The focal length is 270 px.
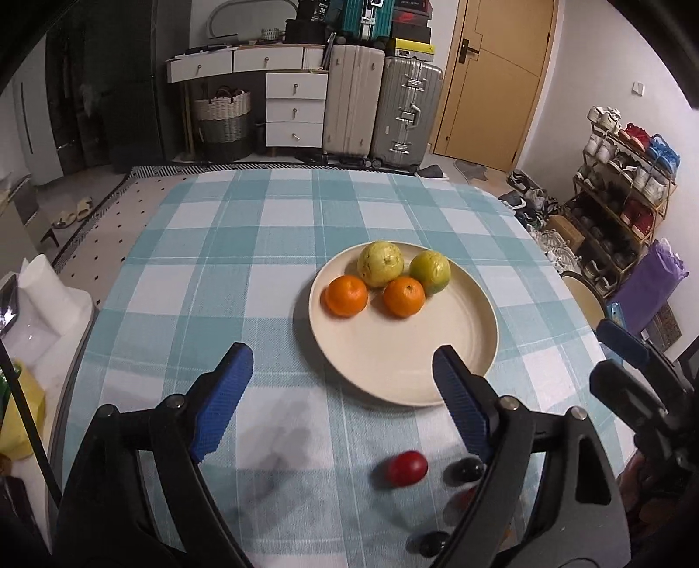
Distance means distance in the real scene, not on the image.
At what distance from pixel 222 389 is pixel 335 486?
14.8cm

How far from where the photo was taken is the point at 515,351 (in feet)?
0.849

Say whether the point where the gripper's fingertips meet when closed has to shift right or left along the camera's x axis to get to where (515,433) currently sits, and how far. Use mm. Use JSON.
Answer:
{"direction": "right", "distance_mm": 50}

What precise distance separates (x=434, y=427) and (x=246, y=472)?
0.162 metres

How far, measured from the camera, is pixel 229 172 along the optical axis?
474mm

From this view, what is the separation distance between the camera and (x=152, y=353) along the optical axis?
0.210 metres

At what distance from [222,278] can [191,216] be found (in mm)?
153

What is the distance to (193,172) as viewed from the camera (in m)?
1.382

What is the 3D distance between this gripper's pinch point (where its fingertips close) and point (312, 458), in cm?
12.0

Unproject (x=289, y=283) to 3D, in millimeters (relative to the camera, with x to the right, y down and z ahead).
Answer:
(-59, 12, 296)

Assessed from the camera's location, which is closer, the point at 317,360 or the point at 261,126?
the point at 317,360

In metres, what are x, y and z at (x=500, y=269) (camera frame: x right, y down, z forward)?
(0.238, -0.005, 0.358)

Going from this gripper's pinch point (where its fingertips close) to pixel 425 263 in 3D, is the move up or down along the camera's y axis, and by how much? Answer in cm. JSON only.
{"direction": "up", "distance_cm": 4.5}

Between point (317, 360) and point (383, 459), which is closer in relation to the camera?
point (383, 459)

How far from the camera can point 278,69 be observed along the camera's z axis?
113.7 centimetres

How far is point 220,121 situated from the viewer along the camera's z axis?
4.226 ft

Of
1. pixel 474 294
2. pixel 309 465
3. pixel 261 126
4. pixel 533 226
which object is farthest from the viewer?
pixel 261 126

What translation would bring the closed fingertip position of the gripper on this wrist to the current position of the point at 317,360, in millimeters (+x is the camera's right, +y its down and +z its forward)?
(-23, 45, 106)

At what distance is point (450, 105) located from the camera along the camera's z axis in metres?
1.710

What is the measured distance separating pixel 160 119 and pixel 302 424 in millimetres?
1863

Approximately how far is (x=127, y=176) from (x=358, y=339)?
1989 mm

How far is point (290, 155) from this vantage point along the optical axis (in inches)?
62.68

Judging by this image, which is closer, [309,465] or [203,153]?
[309,465]

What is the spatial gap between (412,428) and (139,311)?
30.6cm

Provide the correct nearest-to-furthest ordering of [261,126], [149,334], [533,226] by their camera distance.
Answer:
[149,334], [533,226], [261,126]

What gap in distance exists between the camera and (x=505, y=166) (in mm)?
2082

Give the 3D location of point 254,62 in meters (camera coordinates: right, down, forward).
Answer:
(-0.483, -1.157, 1.078)
